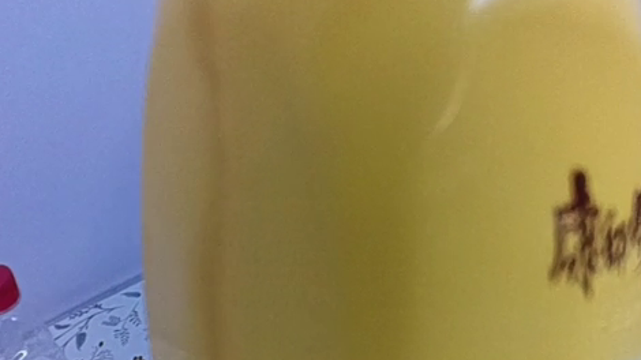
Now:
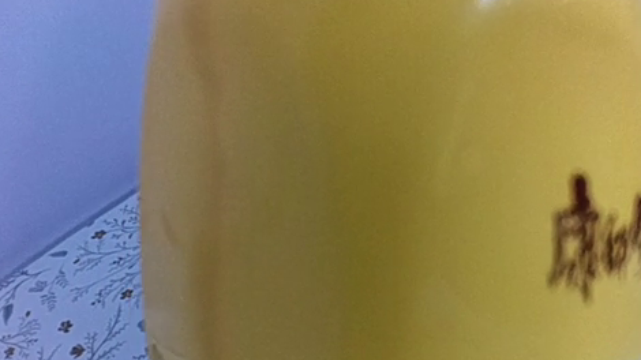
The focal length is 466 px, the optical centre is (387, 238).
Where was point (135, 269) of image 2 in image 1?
hidden
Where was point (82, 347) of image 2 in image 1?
out of view
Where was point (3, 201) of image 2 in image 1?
[86, 239]
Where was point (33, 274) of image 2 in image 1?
[106, 309]
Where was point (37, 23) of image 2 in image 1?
[136, 85]
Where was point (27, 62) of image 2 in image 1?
[124, 119]
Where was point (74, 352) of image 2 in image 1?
out of view
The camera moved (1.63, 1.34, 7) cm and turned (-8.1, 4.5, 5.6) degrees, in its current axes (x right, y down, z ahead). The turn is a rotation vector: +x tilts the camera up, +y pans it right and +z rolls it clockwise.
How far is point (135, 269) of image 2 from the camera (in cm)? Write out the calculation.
In image 1: hidden, so can't triangulate
Depth: about 45.0 cm
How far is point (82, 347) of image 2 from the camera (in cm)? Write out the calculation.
In image 1: out of view, so can't triangulate
Depth: about 36.7 cm
